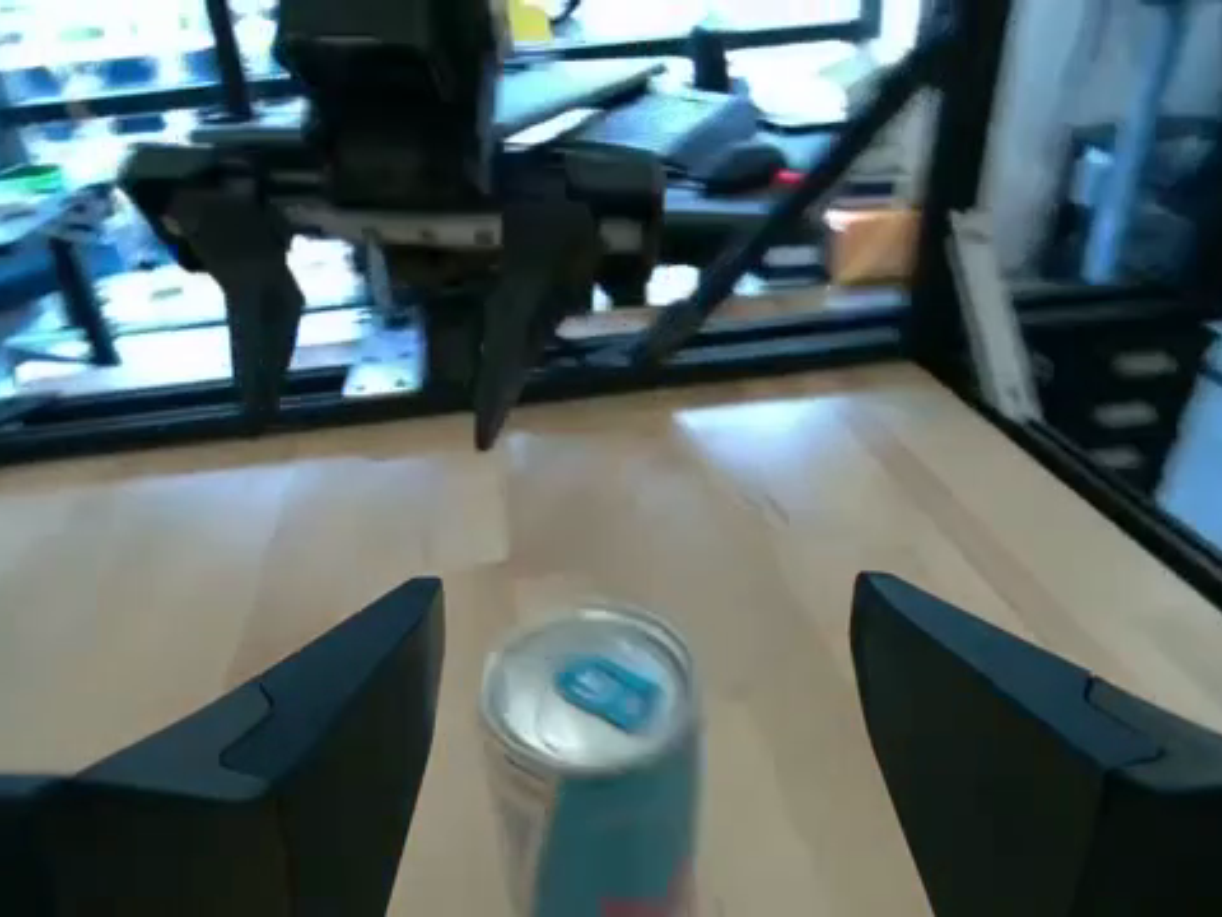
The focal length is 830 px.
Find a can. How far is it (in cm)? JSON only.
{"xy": [586, 696], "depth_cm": 19.3}
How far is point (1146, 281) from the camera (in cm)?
68.0
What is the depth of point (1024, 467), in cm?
50.2
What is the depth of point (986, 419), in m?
0.559
